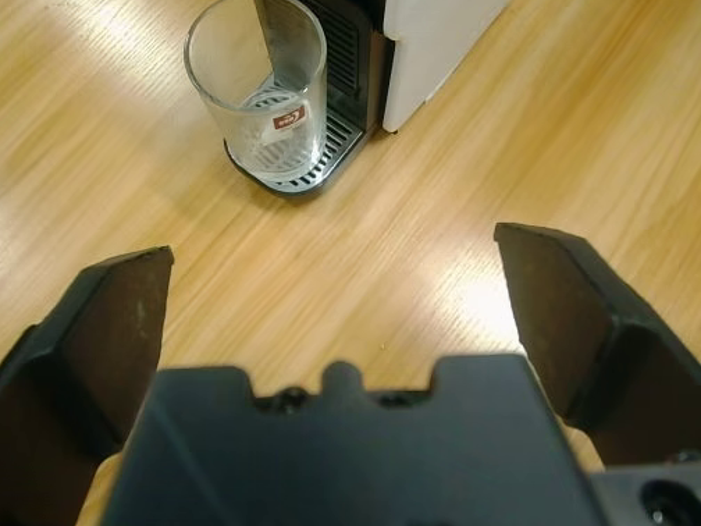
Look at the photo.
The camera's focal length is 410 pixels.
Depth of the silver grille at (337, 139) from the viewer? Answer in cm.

It's about 29.3 cm away.

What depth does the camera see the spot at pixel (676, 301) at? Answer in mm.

The camera is 297 mm from the spot at pixel (676, 301).

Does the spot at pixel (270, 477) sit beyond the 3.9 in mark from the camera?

No

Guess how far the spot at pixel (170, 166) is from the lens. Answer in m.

It's roughly 0.311 m from the lens.

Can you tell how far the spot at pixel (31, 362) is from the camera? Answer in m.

Close to 0.066 m.

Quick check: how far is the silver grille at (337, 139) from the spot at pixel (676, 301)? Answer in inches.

That's roughly 10.4 in.

